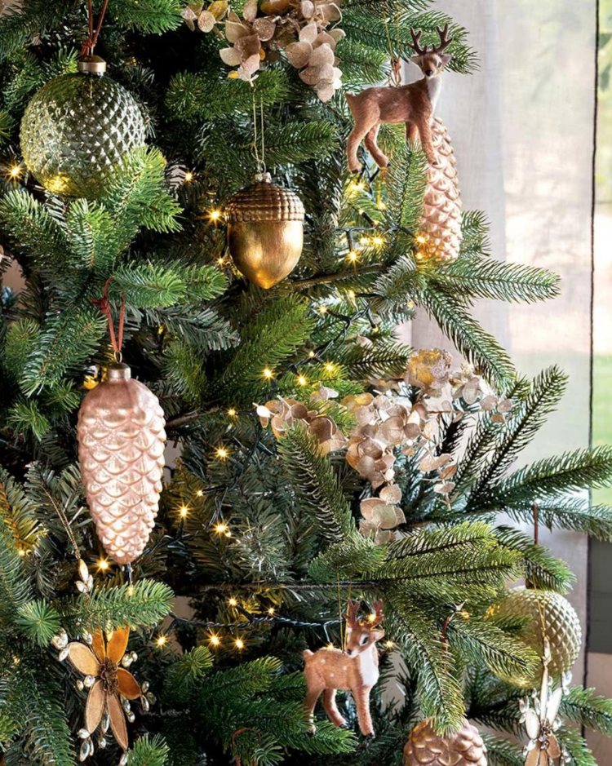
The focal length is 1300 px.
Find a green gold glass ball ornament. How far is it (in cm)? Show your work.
Pixel: (79, 130)
Endpoints: (50, 191), (105, 64)
Apparent span = √((105 − 50)² + (191 − 64)²) = 138 px
True span ≈ 9.1 cm
Depth = focal length × true span ÷ apparent span = 1300 × 9.1 ÷ 138 = 85.7 cm
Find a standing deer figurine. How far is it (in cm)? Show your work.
Pixel: (400, 104)
Endpoints: (349, 168), (452, 39)
Apparent span = √((452 − 349)² + (168 − 39)²) = 165 px
True span ≈ 11.5 cm
Depth = focal length × true span ÷ apparent span = 1300 × 11.5 ÷ 165 = 90.6 cm
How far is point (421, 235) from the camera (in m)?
1.01
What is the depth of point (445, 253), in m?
1.02
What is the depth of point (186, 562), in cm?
104.7
